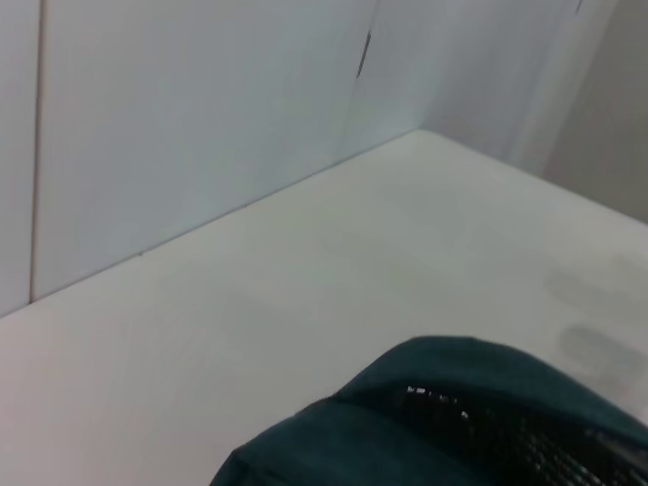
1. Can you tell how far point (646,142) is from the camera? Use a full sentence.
From where the picture was taken, point (646,142) is about 161.4 cm away.
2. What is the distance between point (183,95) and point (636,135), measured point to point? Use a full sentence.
Measured in 3D, the distance from point (183,95) to point (636,135) is 135.8 cm.
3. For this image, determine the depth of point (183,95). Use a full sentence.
By my estimate, point (183,95) is 51.1 cm from the camera.
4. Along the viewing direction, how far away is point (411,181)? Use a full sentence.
Point (411,181) appears at a camera distance of 82.6 cm.
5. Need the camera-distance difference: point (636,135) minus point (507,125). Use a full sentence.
The depth gap between point (507,125) and the farther point (636,135) is 32.3 cm.
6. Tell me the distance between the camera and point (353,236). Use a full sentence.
The z-distance from the camera to point (353,236) is 68.9 cm.
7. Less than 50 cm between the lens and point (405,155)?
no
